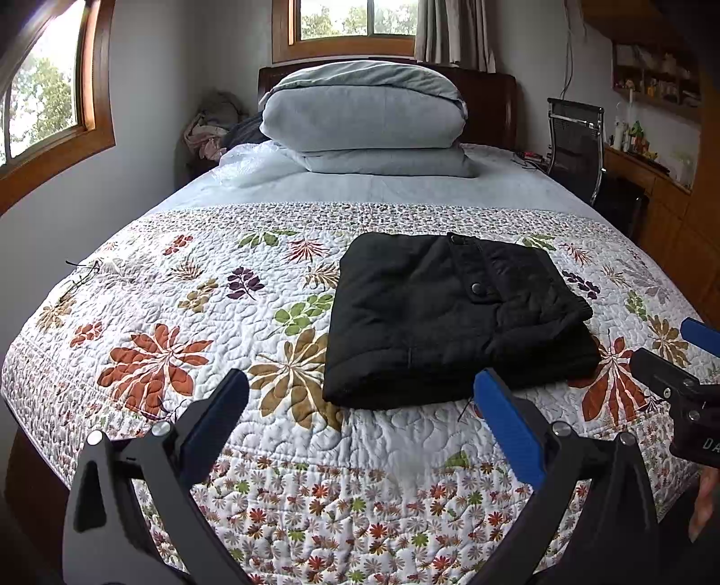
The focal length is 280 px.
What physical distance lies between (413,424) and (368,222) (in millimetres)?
490

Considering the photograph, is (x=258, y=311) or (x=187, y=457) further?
(x=258, y=311)

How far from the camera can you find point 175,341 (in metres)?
0.31

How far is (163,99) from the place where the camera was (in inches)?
43.05

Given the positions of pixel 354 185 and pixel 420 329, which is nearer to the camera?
pixel 420 329

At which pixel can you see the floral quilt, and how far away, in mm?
(189,324), 342 mm

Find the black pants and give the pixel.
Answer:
(455, 315)

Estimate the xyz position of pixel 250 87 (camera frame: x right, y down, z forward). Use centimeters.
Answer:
(-83.7, -155.5, 150.9)

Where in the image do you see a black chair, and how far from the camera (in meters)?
[574, 140], 0.961 meters

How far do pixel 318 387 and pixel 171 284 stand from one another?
0.35 m

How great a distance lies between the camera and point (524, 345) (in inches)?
8.97

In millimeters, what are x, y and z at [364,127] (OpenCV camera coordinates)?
(8, -558, 796)

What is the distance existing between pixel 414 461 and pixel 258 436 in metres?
0.15

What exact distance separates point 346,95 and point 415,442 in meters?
0.97

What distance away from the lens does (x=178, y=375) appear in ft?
0.89

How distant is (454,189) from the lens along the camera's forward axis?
2.682 feet

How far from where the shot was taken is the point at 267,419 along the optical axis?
0.24m

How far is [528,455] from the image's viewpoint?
2.60 inches

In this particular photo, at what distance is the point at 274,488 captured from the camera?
187mm

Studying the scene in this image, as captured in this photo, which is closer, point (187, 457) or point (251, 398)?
point (187, 457)
